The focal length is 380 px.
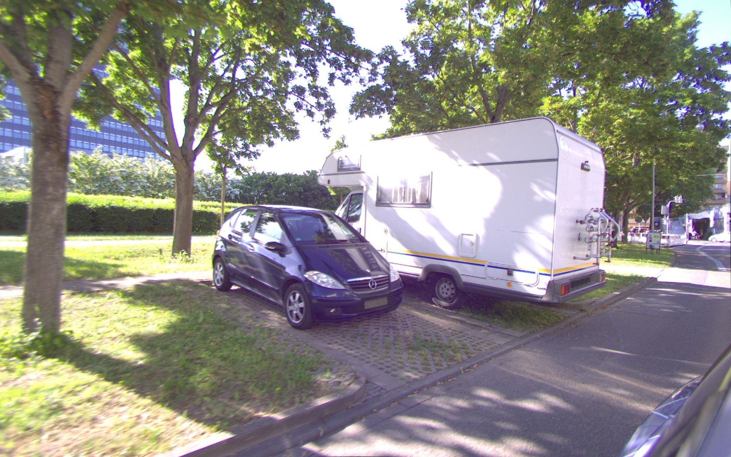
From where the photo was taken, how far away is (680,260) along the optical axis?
18.2m

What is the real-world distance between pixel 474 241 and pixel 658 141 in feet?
43.9

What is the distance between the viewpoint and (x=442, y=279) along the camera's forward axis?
21.8 feet

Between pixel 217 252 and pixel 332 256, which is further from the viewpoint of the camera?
pixel 217 252

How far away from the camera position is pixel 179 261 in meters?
10.3

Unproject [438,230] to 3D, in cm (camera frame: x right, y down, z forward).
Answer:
(134, 11, 652)

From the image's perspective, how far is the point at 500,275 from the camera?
5.67 metres

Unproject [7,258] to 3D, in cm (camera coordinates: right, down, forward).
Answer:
(-760, 70, 812)

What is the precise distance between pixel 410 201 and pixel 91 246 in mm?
10360

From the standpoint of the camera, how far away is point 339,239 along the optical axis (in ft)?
18.8

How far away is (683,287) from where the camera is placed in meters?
9.66

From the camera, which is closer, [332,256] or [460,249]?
[332,256]

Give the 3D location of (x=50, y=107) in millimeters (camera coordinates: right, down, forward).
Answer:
(-3208, -1162, 3907)

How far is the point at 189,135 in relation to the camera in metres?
10.9

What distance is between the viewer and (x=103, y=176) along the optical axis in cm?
3352

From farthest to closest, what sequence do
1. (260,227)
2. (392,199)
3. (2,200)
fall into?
1. (2,200)
2. (392,199)
3. (260,227)

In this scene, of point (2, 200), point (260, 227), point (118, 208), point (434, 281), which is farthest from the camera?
point (118, 208)

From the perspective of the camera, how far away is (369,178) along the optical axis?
7.68m

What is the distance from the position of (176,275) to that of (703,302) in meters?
10.5

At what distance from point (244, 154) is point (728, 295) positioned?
18678mm

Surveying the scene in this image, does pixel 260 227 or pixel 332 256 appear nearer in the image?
pixel 332 256

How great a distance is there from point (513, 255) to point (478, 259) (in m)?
0.55

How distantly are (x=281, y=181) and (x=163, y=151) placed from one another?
38.9 meters
